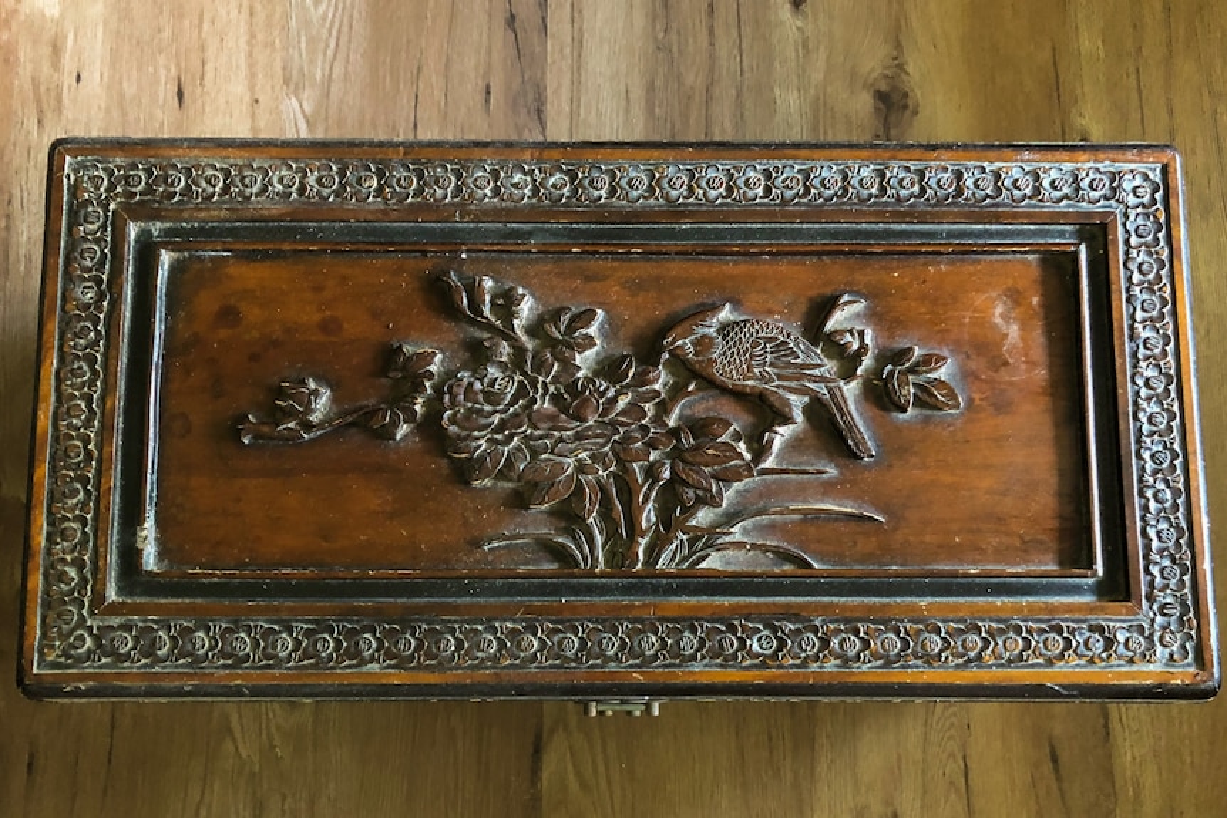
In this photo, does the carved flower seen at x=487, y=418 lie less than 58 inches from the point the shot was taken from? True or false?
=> true
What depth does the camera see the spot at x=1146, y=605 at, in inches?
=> 31.5 inches
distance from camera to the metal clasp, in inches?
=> 33.9 inches
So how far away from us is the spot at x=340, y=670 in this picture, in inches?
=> 31.3 inches
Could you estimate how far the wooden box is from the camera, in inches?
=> 32.0 inches
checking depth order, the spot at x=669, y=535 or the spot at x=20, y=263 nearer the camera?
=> the spot at x=669, y=535
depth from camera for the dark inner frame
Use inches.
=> 31.7 inches
